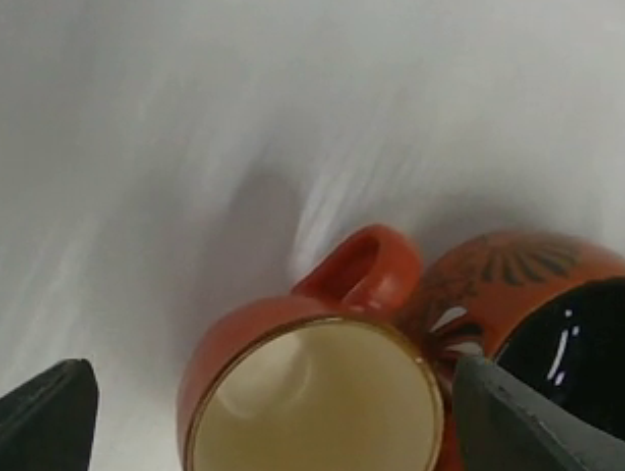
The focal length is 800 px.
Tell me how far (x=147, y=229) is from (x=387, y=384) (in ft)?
0.250

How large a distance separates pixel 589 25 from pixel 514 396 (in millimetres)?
162

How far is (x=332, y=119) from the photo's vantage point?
0.226 meters

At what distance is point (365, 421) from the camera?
206 millimetres

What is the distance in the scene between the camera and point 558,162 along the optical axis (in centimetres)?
25.3

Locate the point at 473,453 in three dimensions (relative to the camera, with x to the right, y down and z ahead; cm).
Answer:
(2.8, 3.8, 13.7)

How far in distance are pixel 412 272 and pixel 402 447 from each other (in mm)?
44

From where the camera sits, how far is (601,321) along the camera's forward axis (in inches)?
8.94

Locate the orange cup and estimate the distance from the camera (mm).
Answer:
[316,437], 215 mm

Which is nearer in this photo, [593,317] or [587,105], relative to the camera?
[593,317]

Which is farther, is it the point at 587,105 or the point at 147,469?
the point at 587,105

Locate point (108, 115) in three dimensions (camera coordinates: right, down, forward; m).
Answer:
(-0.053, -0.031, 0.205)

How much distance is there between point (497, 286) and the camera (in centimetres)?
20.4

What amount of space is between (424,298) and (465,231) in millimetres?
36

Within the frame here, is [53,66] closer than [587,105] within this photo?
Yes

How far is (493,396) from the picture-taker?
124mm

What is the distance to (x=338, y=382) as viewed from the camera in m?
0.215

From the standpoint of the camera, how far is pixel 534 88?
0.245m
